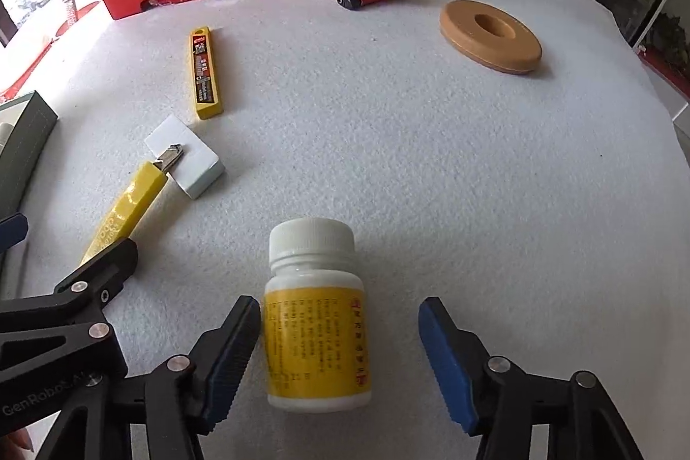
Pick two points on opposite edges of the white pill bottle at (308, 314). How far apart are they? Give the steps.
Real size ≈ 3.3 cm
Opposite edges: (263, 318), (363, 311)
Size in pixels = √((363 - 263)² + (318 - 311)²) = 100 px
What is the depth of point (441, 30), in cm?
19.2
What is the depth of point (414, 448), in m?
0.100
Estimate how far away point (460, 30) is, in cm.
17.6
